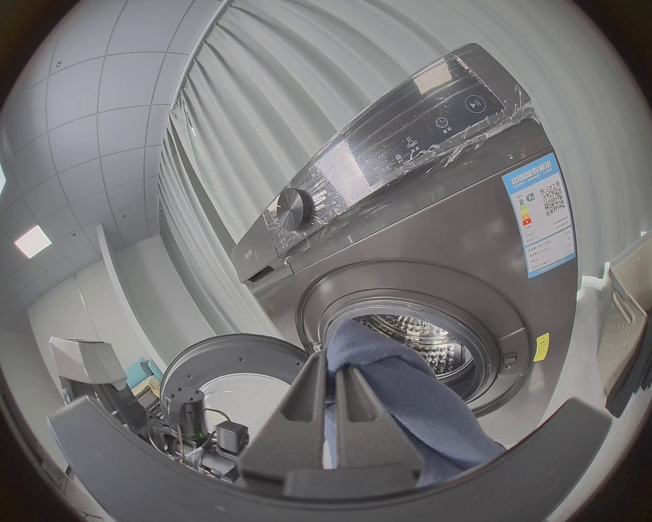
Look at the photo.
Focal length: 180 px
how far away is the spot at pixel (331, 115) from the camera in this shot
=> The depth of the spot at pixel (331, 115) is 26.3 in.
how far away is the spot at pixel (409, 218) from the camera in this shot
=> The depth of the spot at pixel (409, 218) is 6.8 in.
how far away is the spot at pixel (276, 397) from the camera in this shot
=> The depth of the spot at pixel (276, 397) is 13.3 in.
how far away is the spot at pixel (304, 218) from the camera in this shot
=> The depth of the spot at pixel (304, 218) is 9.0 in.
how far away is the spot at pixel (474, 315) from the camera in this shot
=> The depth of the spot at pixel (474, 315) is 7.2 in.
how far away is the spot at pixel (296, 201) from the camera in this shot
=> The depth of the spot at pixel (296, 201) is 8.9 in.
